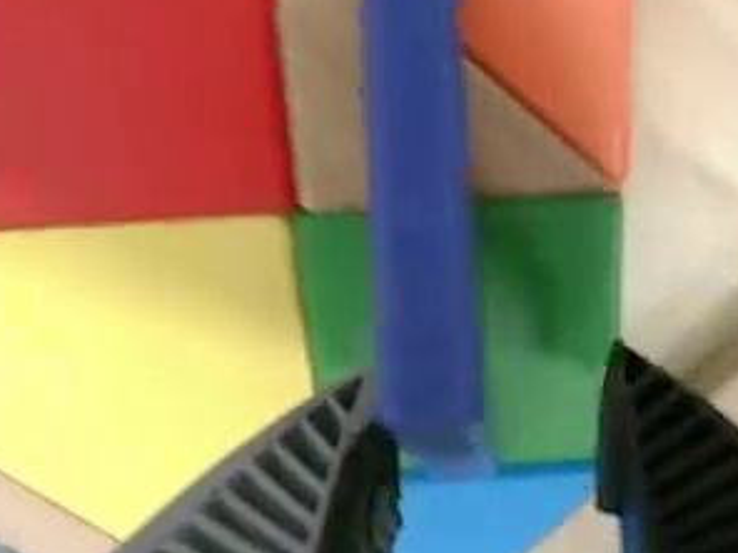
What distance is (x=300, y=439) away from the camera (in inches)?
4.50

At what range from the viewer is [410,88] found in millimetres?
101

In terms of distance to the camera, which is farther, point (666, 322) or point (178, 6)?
point (666, 322)

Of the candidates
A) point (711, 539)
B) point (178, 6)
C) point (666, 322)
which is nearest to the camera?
point (711, 539)

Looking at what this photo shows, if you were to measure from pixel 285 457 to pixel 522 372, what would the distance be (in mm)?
37

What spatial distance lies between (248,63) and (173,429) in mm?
48

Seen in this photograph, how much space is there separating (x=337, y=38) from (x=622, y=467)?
52mm

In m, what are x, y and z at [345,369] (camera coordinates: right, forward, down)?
(-0.003, 0.136, 0.011)

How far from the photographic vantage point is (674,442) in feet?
0.354

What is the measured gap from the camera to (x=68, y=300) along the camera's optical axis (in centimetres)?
13.4

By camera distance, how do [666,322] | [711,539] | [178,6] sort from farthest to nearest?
[666,322] → [178,6] → [711,539]

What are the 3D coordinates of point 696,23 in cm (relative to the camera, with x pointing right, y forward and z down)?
(3.5, 11.8, -2.7)

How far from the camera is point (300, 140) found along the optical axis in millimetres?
122

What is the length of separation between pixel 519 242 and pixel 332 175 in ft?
0.073

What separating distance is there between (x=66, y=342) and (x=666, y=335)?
0.072 meters

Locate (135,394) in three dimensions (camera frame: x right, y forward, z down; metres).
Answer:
(-0.027, 0.140, 0.014)

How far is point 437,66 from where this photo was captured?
3.99 inches

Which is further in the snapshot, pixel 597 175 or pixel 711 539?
pixel 597 175

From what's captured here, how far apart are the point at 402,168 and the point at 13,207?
51 mm

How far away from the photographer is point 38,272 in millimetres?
132

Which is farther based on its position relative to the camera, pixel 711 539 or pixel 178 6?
pixel 178 6

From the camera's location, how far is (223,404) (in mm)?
140

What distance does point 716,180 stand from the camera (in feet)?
0.417
